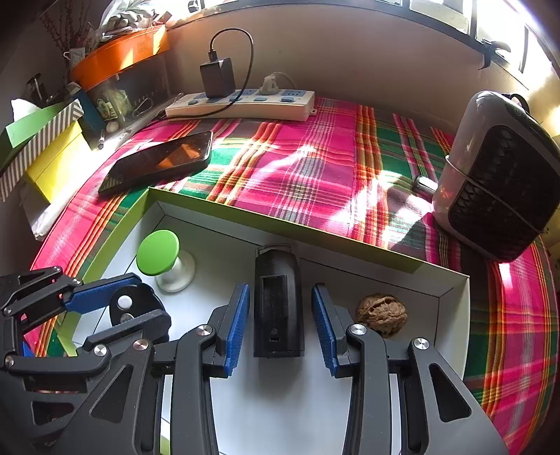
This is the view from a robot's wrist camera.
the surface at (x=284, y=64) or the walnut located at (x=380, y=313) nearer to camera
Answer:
The walnut located at (x=380, y=313)
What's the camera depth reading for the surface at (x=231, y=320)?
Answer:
8.6cm
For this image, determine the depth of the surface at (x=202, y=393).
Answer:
4.8cm
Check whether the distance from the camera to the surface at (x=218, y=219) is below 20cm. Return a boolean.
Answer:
True
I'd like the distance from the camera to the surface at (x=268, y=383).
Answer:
10.3cm
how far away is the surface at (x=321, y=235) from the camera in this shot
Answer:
11.9cm
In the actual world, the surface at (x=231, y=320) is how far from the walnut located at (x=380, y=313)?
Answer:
7.4cm
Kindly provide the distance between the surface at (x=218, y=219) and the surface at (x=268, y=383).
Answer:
11.2cm
